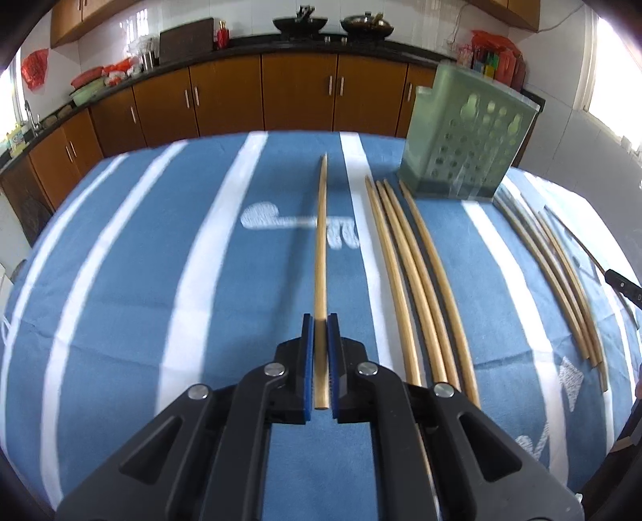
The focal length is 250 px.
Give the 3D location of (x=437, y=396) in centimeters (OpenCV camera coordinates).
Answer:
(3.4, 4.0, 5.9)

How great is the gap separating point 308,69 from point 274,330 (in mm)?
1247

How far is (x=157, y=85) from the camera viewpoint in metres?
0.817

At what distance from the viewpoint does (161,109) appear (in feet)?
3.058

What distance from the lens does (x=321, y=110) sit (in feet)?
3.639

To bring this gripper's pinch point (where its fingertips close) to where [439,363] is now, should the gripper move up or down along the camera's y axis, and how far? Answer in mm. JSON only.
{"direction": "down", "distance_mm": 24}

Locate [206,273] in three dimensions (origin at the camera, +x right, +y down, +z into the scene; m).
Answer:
(-0.080, 0.008, 0.160)

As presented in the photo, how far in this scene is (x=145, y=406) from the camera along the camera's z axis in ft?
0.321

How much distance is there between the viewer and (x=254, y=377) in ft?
0.227

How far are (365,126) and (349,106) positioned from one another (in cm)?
15.6

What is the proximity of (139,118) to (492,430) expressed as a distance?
1620mm

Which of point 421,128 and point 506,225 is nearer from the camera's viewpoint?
point 421,128

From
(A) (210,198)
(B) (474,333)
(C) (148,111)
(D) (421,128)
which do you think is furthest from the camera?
(C) (148,111)

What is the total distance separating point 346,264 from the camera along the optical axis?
0.565 ft

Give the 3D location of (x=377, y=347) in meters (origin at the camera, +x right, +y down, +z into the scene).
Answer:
(0.033, 0.050, 0.134)

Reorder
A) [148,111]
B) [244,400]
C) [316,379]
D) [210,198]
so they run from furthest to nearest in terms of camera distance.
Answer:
[148,111] → [210,198] → [316,379] → [244,400]

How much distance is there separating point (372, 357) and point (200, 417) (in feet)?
0.334

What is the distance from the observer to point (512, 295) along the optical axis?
6.26 inches

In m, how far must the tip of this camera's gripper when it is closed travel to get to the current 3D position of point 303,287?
0.035

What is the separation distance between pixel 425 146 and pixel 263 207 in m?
0.157

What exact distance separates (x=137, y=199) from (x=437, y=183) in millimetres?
323

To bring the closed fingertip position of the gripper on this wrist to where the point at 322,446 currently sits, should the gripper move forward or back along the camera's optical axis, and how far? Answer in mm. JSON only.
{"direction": "back", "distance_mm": 33}

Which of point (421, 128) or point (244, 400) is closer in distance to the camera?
point (244, 400)

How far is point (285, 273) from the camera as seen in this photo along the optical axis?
16.4 centimetres

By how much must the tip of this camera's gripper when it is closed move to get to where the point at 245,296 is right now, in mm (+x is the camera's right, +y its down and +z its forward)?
(-48, -13, 21)

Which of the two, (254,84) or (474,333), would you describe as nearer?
(474,333)

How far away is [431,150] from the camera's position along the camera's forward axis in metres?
0.191
